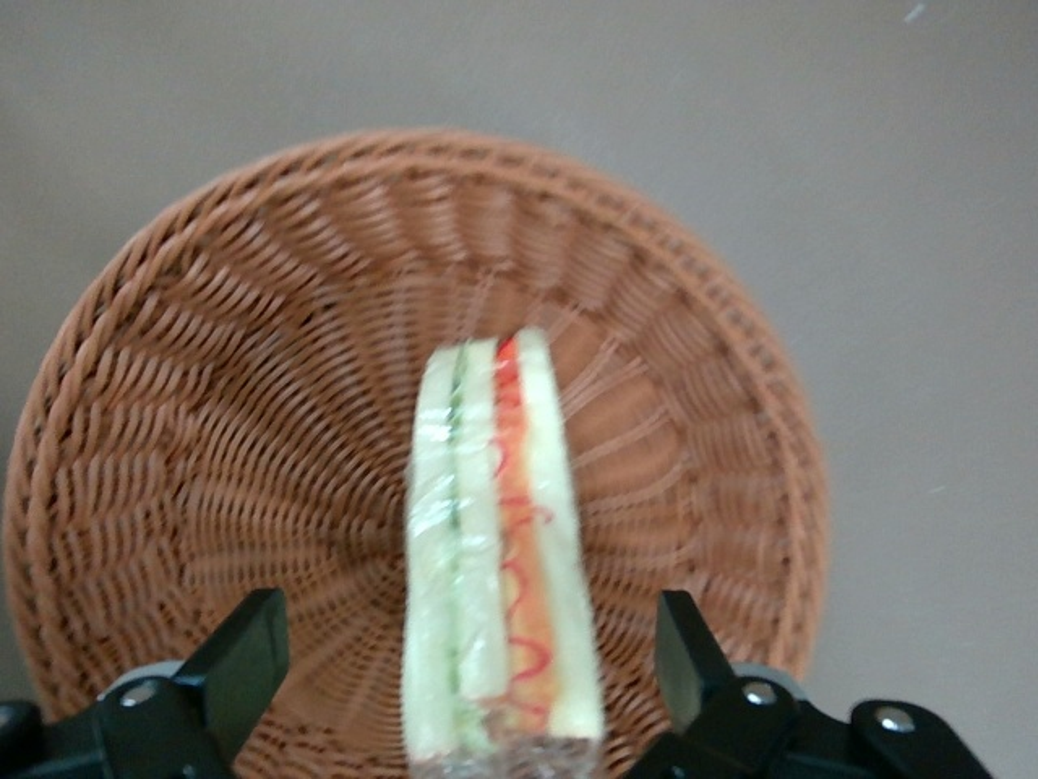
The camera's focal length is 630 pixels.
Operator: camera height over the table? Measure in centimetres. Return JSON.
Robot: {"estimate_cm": 27.2}
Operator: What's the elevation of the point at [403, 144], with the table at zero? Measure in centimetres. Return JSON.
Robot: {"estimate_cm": 5.2}
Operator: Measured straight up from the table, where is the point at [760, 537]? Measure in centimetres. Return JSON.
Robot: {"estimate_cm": 3.9}
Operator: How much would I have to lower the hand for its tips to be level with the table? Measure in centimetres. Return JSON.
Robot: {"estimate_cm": 11.3}
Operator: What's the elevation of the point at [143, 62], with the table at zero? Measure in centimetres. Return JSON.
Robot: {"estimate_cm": 0.0}
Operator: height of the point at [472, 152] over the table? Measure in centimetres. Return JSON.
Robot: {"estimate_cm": 5.1}
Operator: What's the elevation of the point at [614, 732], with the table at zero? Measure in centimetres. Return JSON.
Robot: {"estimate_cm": 2.1}
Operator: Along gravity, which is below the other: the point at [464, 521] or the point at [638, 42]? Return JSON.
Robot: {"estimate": "point at [638, 42]"}
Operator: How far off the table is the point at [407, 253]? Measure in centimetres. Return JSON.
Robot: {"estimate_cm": 1.9}
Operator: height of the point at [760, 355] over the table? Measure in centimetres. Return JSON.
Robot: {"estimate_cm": 5.0}
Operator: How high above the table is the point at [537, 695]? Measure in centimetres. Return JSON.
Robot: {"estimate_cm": 12.6}
